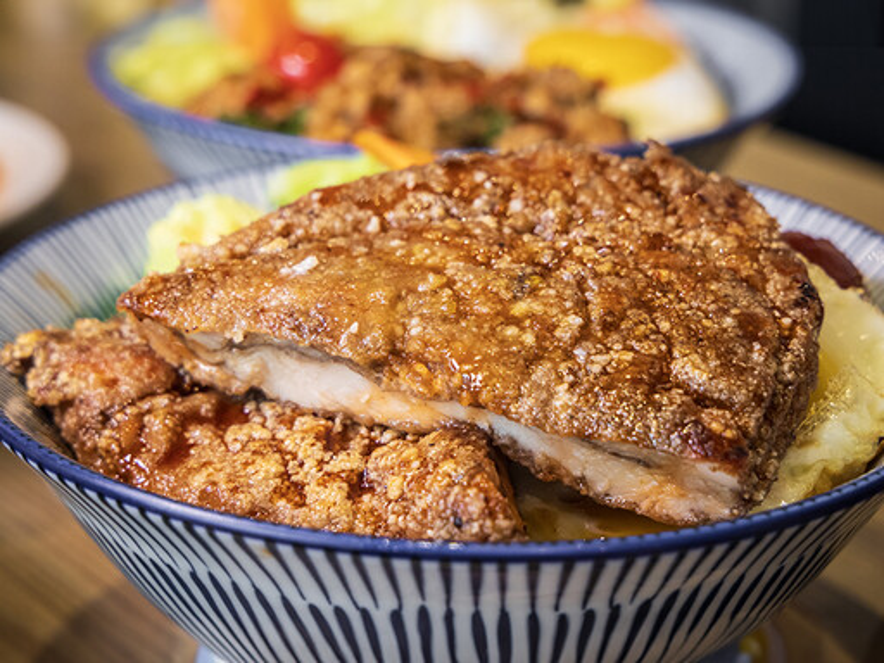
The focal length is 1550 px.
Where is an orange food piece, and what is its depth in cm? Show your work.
Position in the image: (391, 151)
Opposite edges: (353, 137), (434, 159)
Apparent size = √((434 − 353)² + (159 − 137)²) = 84 px
Actual size ≈ 2.0 cm
Distance = focal length × actual size ÷ apparent size = 1550 × 2.0 ÷ 84 = 36.9 cm
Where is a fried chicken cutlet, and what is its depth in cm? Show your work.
Position in the image: (524, 320)
Opposite edges: (125, 294), (814, 356)
Apparent size = √((814 − 125)² + (356 − 294)²) = 692 px
Actual size ≈ 12.3 cm
Distance = focal length × actual size ÷ apparent size = 1550 × 12.3 ÷ 692 = 27.6 cm
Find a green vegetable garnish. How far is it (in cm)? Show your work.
Position in the image: (318, 176)
Opposite edges: (268, 190), (378, 161)
Apparent size = √((378 − 268)² + (190 − 161)²) = 114 px
Actual size ≈ 2.8 cm
Distance = focal length × actual size ÷ apparent size = 1550 × 2.8 ÷ 114 = 38.1 cm
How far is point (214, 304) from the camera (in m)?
0.277
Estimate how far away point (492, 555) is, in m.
0.239
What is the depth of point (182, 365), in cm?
29.6
